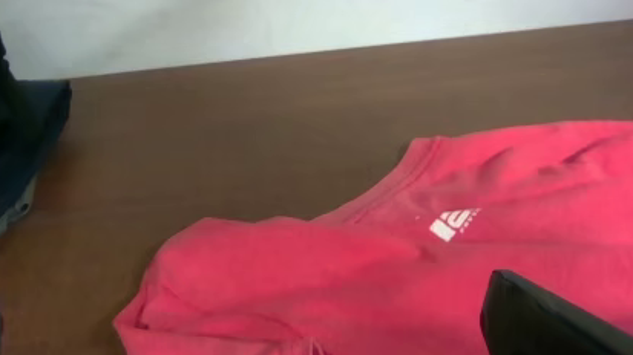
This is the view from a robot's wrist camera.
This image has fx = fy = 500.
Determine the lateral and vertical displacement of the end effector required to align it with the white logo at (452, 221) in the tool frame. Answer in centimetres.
15.0 centimetres to the right, 14.9 centimetres down.

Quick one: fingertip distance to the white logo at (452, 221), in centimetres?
30.5 centimetres.

